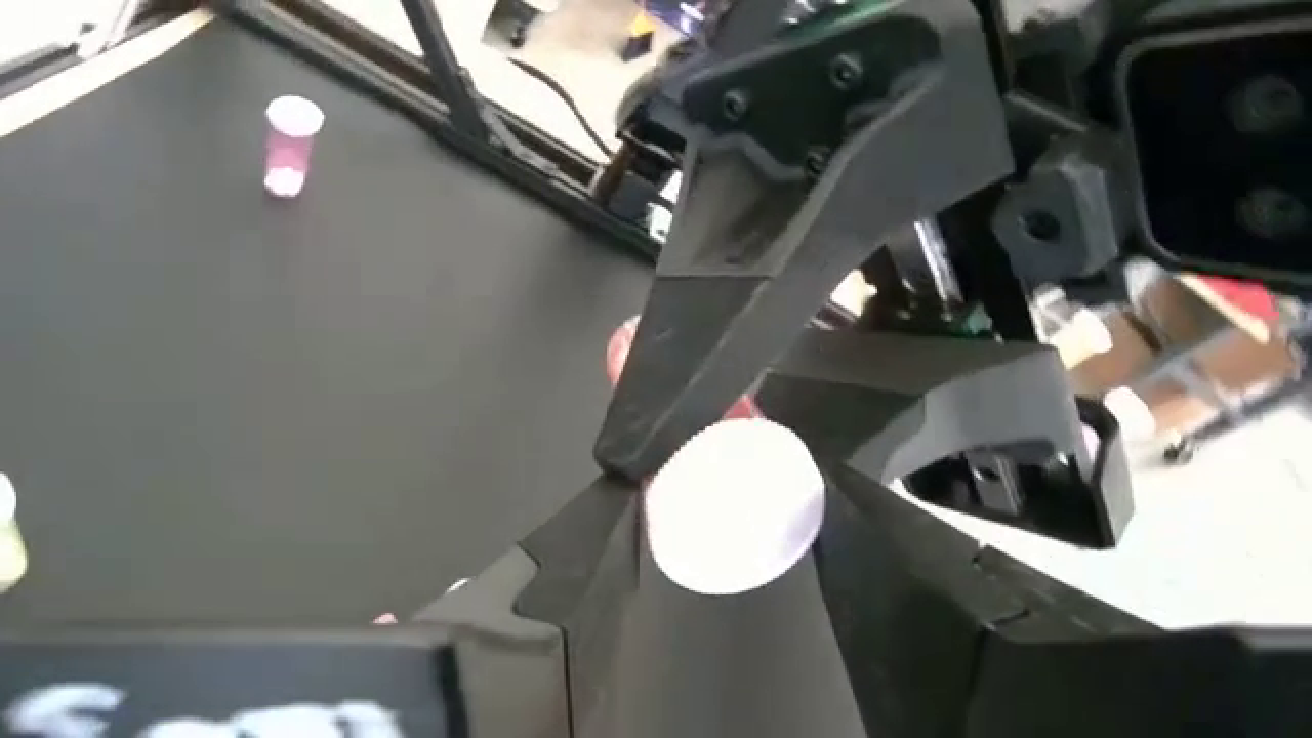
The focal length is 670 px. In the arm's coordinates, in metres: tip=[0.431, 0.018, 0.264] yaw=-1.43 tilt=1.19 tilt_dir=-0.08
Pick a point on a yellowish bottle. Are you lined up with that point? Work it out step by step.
Yellowish bottle: at (11, 542)
Spot straight below the gripper: (723, 485)
Offset right in the picture: about -0.164 m
Offset up in the picture: about 0.069 m, ignoring height (the point only appears below the landing spot because of the viewpoint)
Picture right, in the arm's axes = (cos(yaw), sin(yaw)) = (cos(-1.43), sin(-1.43)) = (0.140, -0.990)
Picture up, in the arm's axes = (-sin(yaw), cos(yaw)) = (0.990, 0.140)
Move = offset right * picture right + offset up * picture up = -0.164 * (0.140, -0.990) + 0.069 * (0.990, 0.140) = (0.045, 0.172) m
Goal = tip + move = (0.431, 0.018) + (0.045, 0.172) = (0.476, 0.190) m
Distance to move = sqrt(0.045^2 + 0.172^2) = 0.178 m
Lined up (within 0.02 m)? 0.178 >= 0.02, so no
